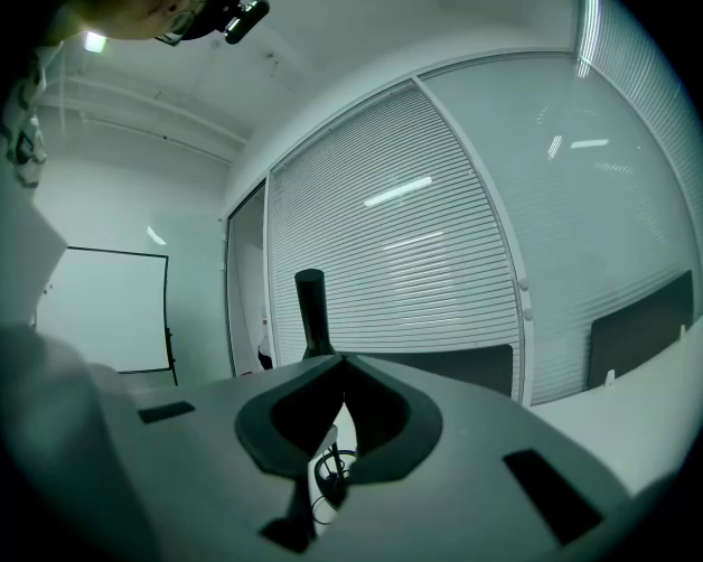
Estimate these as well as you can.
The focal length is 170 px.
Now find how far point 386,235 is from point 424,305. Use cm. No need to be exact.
Roughly 30 centimetres in a straight line.
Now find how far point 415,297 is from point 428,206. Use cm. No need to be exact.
Roughly 34 centimetres in a straight line.
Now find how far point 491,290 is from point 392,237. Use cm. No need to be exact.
Roughly 40 centimetres in a straight line.
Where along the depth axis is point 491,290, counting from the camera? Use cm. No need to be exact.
I'd estimate 45 centimetres.
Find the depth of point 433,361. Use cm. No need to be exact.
Maybe 50 centimetres.
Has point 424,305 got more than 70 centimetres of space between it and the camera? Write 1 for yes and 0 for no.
0
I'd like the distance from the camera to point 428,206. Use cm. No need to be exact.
Point 428,206 sits about 57 centimetres away.
